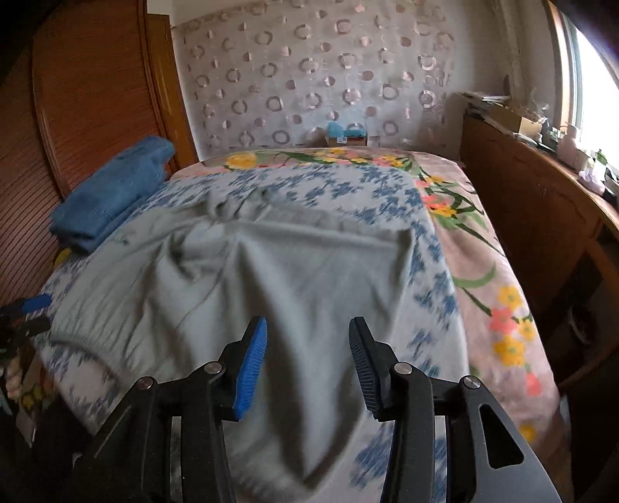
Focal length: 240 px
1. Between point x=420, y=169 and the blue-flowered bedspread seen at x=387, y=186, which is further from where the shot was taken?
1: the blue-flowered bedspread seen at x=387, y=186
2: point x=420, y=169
2
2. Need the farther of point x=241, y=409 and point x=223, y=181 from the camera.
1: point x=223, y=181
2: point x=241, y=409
1
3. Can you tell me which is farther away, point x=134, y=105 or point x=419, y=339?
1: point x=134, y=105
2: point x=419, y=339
1
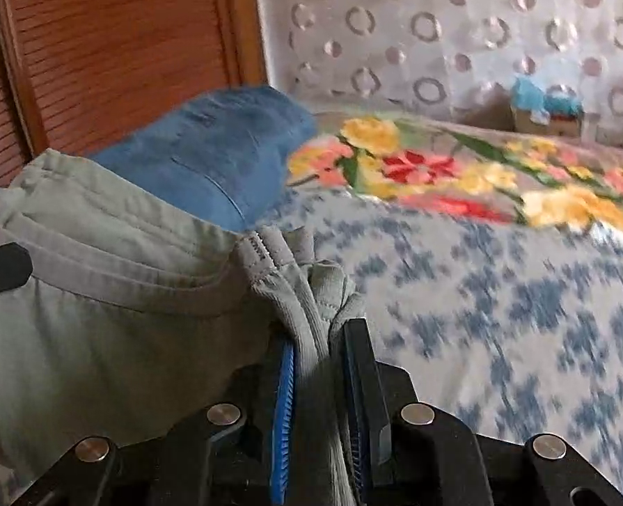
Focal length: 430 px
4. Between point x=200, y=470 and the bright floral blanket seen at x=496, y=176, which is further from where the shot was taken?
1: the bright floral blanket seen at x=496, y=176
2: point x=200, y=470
1
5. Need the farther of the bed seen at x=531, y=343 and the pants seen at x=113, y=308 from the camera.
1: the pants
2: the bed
2
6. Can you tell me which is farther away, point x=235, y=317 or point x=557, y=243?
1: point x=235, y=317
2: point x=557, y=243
2
